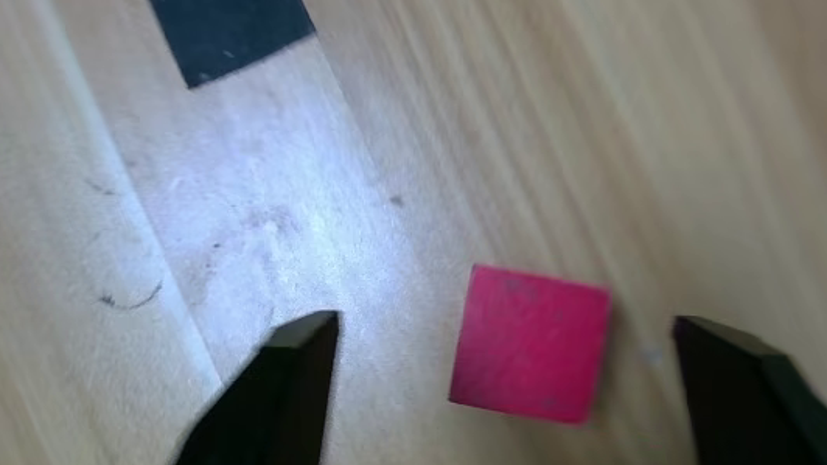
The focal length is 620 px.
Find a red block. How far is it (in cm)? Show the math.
Location: (530, 347)
Edge pixels: (460, 332), (602, 359)
Apparent span = √((602 − 460)² + (359 − 332)²) = 145 px
Physical span ≈ 4.1 cm
Depth = focal length × physical span ÷ apparent span = 620 × 4.1 ÷ 145 = 17.5 cm
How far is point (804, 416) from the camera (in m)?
0.087
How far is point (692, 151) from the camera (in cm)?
19.9
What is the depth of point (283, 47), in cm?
21.1
